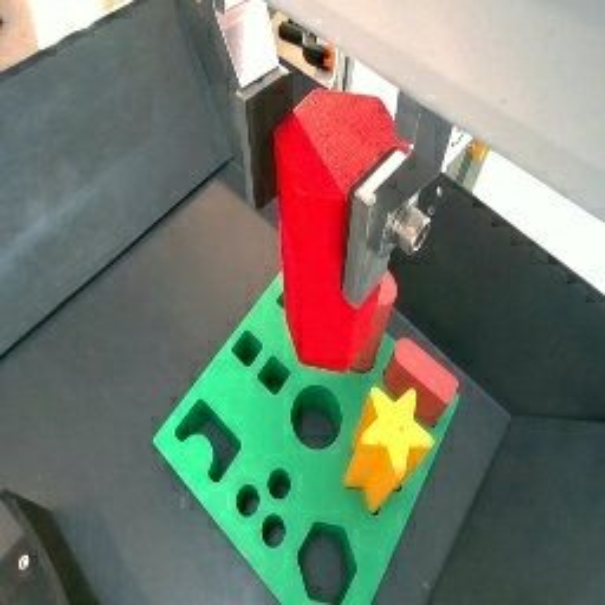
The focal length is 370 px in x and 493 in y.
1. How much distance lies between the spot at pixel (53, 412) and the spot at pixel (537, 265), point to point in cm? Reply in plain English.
It comes to 54.0 cm.
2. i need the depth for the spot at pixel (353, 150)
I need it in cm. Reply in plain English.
Roughly 13.3 cm from the viewpoint.
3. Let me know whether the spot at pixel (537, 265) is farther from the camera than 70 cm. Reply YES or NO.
NO
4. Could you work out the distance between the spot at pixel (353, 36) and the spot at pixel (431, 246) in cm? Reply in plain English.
Around 37.5 cm, point to point.
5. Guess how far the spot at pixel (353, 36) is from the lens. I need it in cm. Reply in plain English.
The camera is 8.0 cm from the spot at pixel (353, 36).
